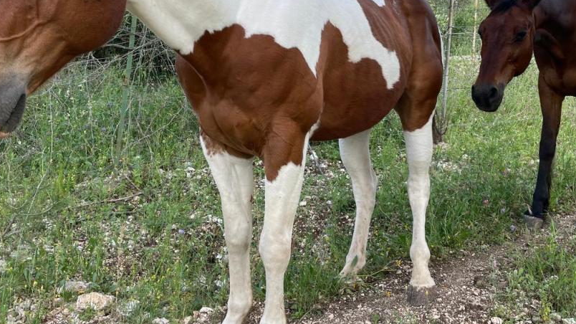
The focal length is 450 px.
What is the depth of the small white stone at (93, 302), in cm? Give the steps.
Endpoints: (76, 300), (114, 301)
Actual size: about 22.4 cm
Size in the image = sqrt((114 - 76)^2 + (301 - 300)^2) = 38 px
Depth = focal length * actual size / size in the image = 450 * 22.4 / 38 = 265.3 cm
